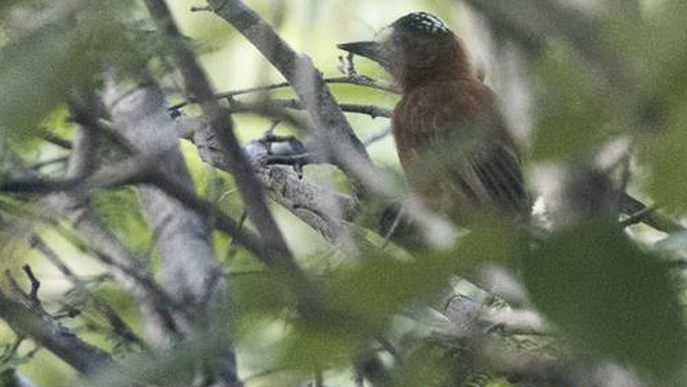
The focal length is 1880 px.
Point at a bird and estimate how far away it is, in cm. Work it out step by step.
Pixel: (447, 121)
Endpoints: (395, 22), (494, 214)
Size in pixels = sqrt((494 - 395)^2 + (214 - 22)^2) = 216 px
Physical size: about 5.6 cm
Distance = focal length * physical size / size in pixels = 1880 * 5.6 / 216 = 48.7 cm
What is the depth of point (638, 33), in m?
0.258
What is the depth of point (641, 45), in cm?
25.7
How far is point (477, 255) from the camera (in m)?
0.259
